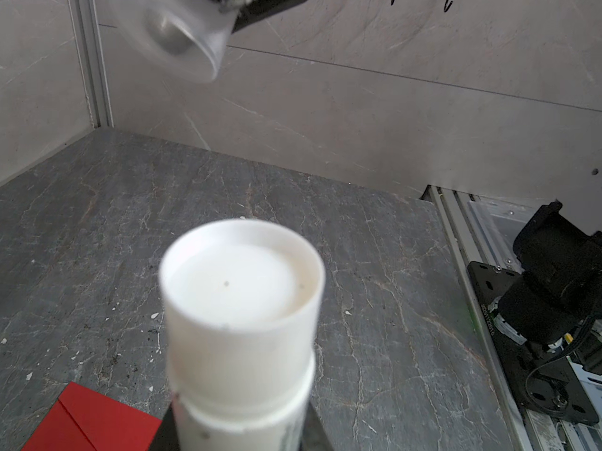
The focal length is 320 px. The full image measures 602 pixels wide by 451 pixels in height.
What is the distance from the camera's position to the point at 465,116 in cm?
62.2

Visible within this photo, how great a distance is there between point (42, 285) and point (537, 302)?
548 mm

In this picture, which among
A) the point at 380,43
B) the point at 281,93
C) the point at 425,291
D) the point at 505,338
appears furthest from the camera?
the point at 281,93

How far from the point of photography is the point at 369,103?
622 mm

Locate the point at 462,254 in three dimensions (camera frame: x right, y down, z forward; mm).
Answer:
(241, 42, 548)

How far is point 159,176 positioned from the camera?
536 millimetres

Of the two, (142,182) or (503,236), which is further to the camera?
(503,236)

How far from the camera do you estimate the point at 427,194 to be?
0.697 m

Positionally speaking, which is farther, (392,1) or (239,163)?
(239,163)

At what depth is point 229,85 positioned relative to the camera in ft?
2.055

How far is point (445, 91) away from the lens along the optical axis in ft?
1.974

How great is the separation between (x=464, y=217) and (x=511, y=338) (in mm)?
259

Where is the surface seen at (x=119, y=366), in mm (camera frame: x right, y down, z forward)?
(-176, 129, 280)

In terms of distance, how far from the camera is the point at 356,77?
601 millimetres

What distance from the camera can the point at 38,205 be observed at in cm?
41.3

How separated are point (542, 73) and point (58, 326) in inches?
29.71

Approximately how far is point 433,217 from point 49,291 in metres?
0.594

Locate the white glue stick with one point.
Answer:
[242,312]
